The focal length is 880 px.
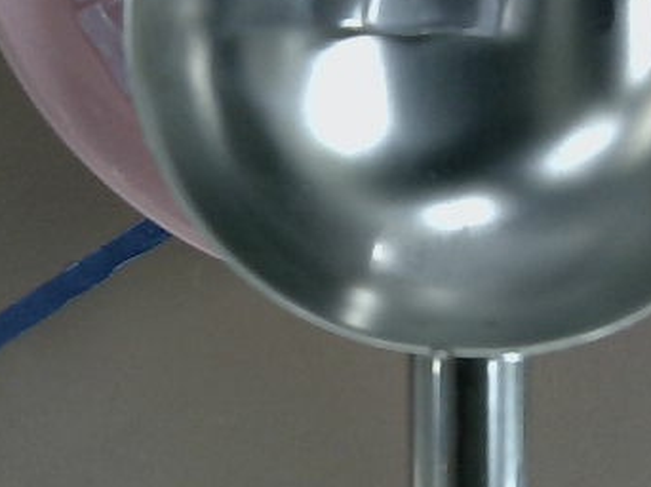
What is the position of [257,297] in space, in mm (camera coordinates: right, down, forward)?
(-23, 18, 299)

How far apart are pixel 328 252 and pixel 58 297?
192mm

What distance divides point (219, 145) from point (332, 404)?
0.596ft

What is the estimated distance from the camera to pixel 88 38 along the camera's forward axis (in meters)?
0.220

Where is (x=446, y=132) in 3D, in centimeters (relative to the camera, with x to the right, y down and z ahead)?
(1.9, -1.7, 13.4)

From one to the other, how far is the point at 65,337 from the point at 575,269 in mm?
216

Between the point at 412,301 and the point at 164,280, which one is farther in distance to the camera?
the point at 164,280

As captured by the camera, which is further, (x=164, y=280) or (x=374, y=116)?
(x=164, y=280)

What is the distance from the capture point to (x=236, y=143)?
0.446 ft

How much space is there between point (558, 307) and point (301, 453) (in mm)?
194

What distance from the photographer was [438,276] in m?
0.130

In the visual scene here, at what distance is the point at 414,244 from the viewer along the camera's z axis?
0.132 metres

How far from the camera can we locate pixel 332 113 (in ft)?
0.448

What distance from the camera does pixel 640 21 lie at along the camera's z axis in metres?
0.132

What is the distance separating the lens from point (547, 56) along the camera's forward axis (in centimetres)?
13.3

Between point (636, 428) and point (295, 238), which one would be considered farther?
point (636, 428)

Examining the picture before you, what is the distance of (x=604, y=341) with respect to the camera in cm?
29.6

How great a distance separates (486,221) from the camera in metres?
0.131

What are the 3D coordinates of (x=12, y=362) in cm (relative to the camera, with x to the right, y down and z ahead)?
(-10.5, 4.0, 30.5)

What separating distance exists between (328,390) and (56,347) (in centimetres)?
9.3

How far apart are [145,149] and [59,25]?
0.035m
